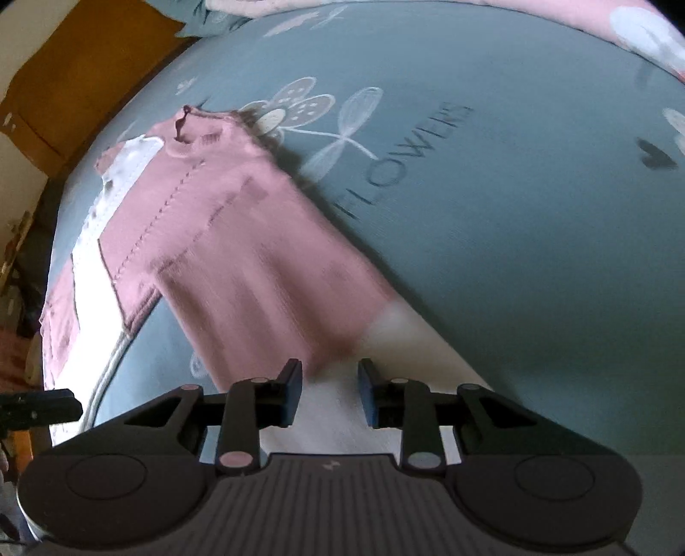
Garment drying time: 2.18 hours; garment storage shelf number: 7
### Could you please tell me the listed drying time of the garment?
2.18 hours

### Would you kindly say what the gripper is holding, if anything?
Nothing is held

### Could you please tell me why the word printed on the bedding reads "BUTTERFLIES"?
The printed word actually reads "FLOWERS", not "BUTTERFLIES".

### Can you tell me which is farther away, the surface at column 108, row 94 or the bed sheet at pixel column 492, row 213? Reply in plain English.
the surface at column 108, row 94

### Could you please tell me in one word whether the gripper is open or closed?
Open

